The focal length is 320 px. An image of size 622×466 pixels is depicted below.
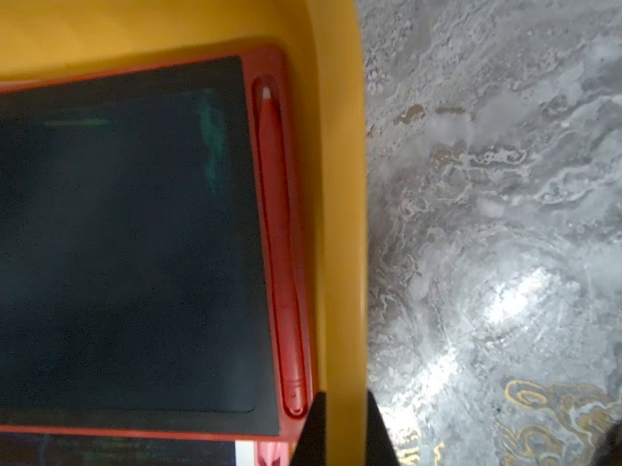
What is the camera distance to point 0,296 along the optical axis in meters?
0.148

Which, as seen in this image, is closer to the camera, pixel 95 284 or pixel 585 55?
pixel 585 55

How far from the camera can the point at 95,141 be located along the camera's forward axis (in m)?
0.127

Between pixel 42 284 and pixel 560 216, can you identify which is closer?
pixel 560 216

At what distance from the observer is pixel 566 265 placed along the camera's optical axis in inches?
4.34

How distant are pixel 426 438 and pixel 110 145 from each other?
0.165 m

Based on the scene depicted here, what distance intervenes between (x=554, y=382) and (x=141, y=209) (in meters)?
0.170

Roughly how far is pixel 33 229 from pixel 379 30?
0.152m

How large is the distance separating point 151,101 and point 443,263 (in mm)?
121

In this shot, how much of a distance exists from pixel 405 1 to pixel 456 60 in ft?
0.091

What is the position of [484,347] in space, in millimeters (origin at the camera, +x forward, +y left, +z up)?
(121, -70, -43)

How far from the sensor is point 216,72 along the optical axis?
11.6cm

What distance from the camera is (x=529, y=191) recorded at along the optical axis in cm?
11.1

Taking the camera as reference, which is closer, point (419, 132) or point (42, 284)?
point (419, 132)

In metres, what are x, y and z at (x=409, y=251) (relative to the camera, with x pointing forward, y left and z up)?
(0.125, -0.040, -0.007)

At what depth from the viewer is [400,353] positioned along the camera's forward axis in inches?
5.13

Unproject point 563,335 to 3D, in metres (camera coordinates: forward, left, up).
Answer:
(0.113, -0.098, -0.037)

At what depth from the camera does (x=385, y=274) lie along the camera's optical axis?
0.128 meters

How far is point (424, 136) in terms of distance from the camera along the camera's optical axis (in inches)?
4.64

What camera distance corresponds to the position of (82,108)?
0.418ft

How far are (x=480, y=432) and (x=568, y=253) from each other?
0.251 ft
